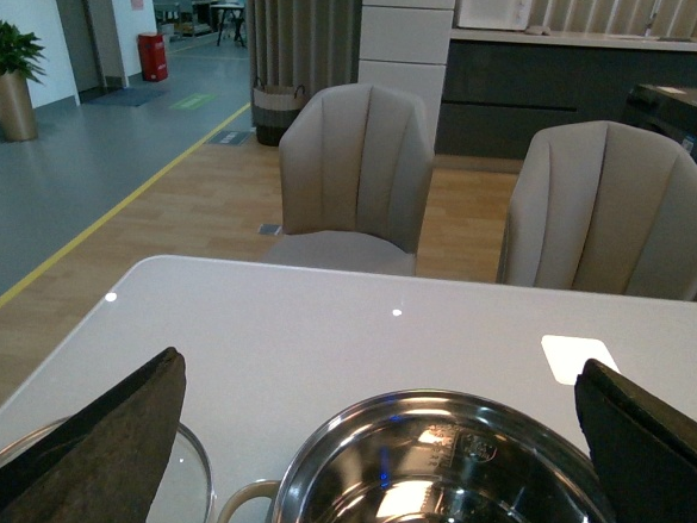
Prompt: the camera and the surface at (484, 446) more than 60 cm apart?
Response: No

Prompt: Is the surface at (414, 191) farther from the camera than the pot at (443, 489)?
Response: Yes

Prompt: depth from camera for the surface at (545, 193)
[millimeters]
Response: Somewhere near 1128 mm.

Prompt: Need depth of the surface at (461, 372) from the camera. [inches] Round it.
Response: Looks like 25 in.

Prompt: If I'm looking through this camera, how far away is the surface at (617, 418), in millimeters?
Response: That's 87 mm.

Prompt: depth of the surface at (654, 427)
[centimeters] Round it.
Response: I'd say 8 cm.

